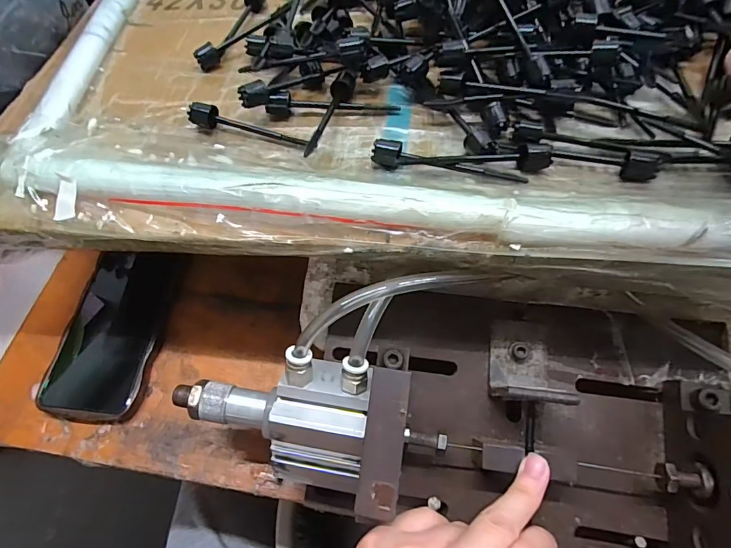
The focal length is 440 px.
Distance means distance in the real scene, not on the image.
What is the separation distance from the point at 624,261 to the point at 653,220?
2.3cm

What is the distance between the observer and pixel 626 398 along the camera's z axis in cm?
28.2

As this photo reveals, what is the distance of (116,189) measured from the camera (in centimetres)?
24.6

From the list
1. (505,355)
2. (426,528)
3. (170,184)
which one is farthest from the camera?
(505,355)

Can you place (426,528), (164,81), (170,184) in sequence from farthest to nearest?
(164,81) → (170,184) → (426,528)

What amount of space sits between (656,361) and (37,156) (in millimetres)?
406

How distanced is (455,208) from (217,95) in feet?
0.64

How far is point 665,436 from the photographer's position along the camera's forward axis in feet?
0.90

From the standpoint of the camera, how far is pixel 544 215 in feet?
0.73

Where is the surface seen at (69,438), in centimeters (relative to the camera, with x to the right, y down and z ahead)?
(-22.3, 12.3, 30.9)

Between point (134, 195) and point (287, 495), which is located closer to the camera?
point (134, 195)

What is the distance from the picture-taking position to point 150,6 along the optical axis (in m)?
0.37

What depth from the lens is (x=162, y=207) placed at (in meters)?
0.25

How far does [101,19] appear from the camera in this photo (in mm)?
334

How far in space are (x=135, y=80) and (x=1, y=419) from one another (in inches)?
11.05

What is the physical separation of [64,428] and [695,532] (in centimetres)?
40.7

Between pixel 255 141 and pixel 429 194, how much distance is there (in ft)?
0.41

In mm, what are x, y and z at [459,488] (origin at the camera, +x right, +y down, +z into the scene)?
(57, 132, 273)

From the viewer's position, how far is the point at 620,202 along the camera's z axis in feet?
0.76

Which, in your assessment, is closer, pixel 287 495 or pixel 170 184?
pixel 170 184

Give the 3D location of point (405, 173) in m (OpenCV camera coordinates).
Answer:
(0.023, -0.059, 0.261)

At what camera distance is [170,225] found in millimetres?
246

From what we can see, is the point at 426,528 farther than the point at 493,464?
No
